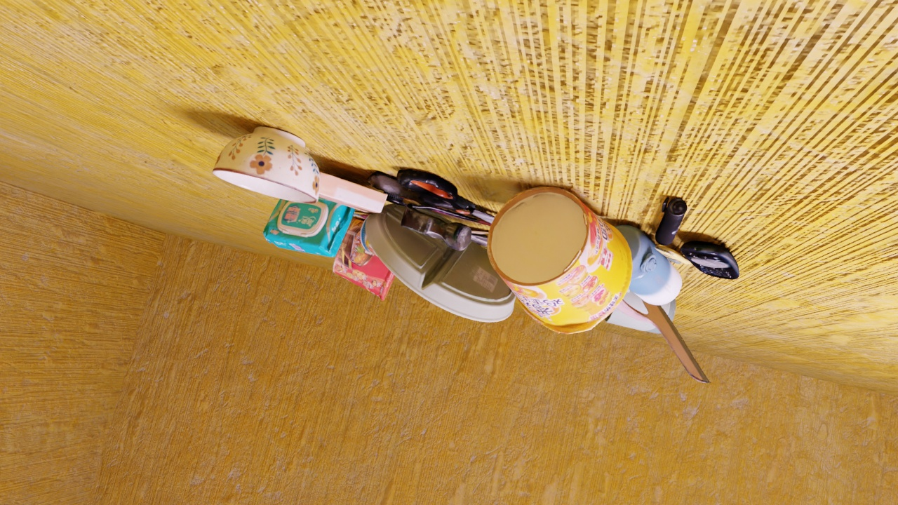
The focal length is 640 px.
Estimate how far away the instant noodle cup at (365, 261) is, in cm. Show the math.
Edge pixels: (339, 247), (393, 278)
Physical size parallel to the image plane: about 11.5 cm
Size in the image = sqrt((393 - 339)^2 + (278 - 247)^2) = 62 px
Depth = focal length * physical size / size in the image = 640 * 11.5 / 62 = 118.7 cm
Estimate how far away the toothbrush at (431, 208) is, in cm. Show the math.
Edge pixels: (386, 196), (489, 222)
Physical size parallel to the image plane: about 14.5 cm
Size in the image = sqrt((489 - 386)^2 + (222 - 196)^2) = 106 px
Depth = focal length * physical size / size in the image = 640 * 14.5 / 106 = 87.5 cm
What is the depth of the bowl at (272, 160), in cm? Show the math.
Edge pixels: (220, 153), (319, 183)
Physical size parallel to the image plane: about 11.3 cm
Size in the image = sqrt((319 - 220)^2 + (183 - 153)^2) = 103 px
Depth = focal length * physical size / size in the image = 640 * 11.3 / 103 = 70.2 cm
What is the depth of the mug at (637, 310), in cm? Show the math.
Edge pixels: (617, 307), (673, 319)
Physical size parallel to the image plane: about 10.0 cm
Size in the image = sqrt((673 - 617)^2 + (319 - 307)^2) = 57 px
Depth = focal length * physical size / size in the image = 640 * 10.0 / 57 = 112.3 cm
